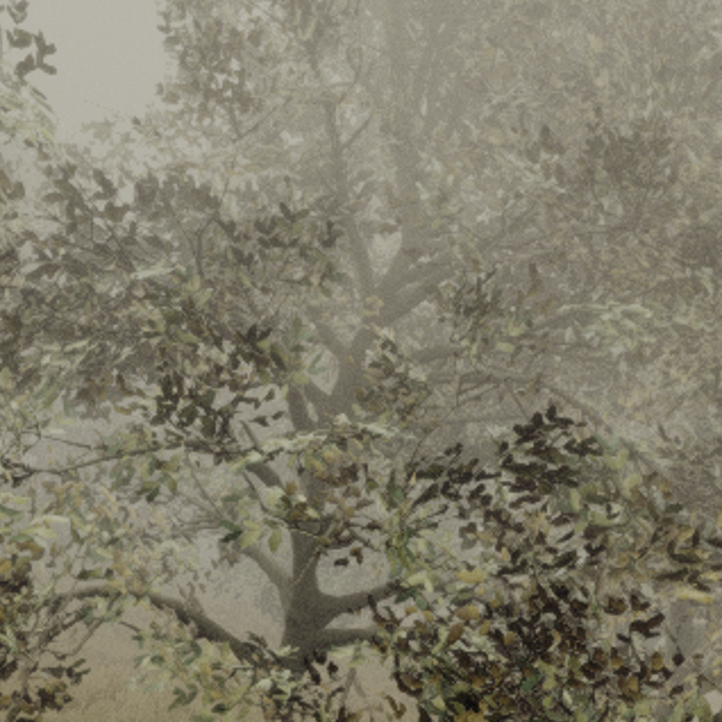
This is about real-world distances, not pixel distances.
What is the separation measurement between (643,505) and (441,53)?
22.1 ft

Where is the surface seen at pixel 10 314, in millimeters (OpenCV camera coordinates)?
(-2998, -430, 6668)

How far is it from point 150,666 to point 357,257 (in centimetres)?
511

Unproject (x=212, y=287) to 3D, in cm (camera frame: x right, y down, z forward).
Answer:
(-132, -70, 684)

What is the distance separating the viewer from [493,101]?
26.2 feet

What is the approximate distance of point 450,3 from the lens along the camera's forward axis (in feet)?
32.5

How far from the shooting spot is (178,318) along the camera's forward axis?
5855 millimetres

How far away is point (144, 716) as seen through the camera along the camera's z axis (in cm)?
1212

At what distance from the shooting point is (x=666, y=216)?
7409 millimetres

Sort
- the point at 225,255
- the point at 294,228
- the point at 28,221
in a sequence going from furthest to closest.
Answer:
the point at 28,221
the point at 225,255
the point at 294,228

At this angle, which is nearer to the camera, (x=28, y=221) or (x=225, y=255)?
(x=225, y=255)

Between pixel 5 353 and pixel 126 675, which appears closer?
pixel 5 353

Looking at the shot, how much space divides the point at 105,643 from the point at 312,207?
40.9ft

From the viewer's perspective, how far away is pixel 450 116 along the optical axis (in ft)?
32.2

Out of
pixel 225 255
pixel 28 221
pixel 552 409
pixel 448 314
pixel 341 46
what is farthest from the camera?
pixel 28 221

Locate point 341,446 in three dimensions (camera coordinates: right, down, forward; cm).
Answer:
(-13, 69, 613)

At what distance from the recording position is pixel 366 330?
30.6ft

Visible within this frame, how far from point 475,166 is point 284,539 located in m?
16.4

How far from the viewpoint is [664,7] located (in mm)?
7516

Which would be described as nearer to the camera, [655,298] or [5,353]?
[5,353]

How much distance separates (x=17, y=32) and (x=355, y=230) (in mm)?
4691

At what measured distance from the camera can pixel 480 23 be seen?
31.5ft

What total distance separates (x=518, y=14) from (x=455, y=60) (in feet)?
3.64
